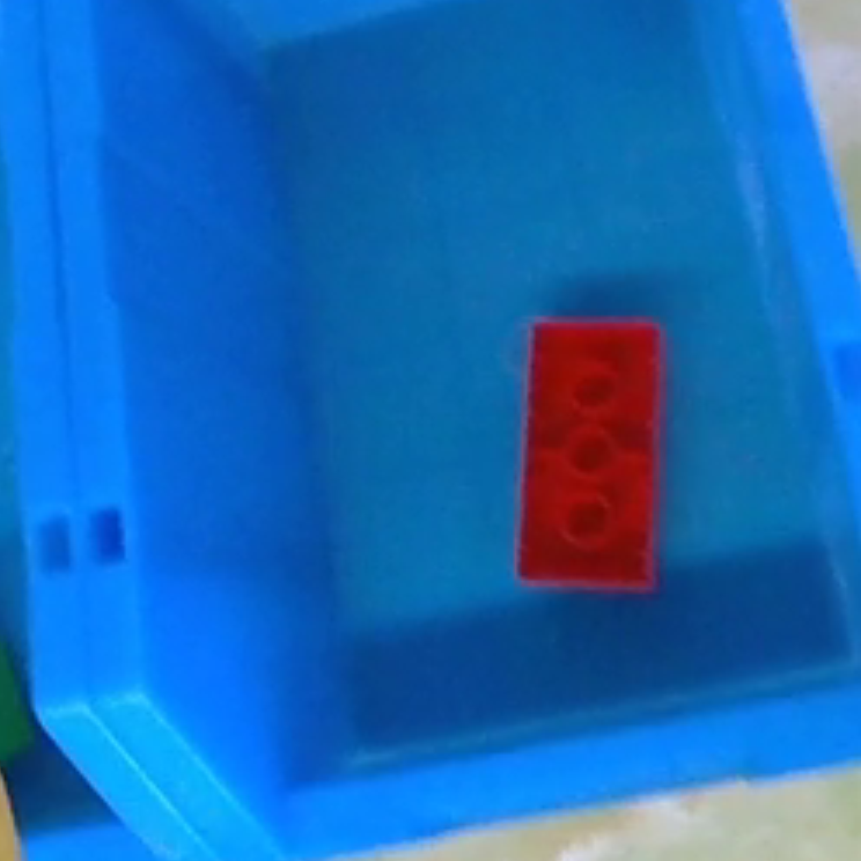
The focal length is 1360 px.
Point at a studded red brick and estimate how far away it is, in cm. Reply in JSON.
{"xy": [588, 453], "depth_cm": 33.1}
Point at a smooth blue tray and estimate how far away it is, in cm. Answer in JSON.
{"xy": [793, 144], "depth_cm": 25.1}
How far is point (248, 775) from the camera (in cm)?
27.5
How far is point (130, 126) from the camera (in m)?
0.30
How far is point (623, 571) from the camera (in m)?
0.32
